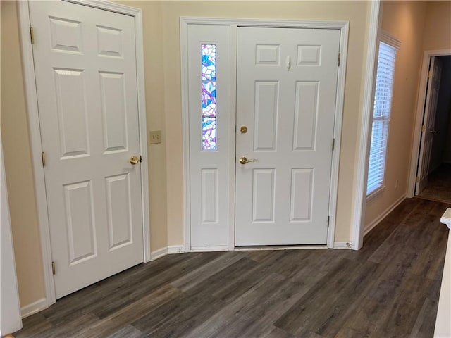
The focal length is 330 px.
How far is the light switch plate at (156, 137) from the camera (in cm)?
279.3
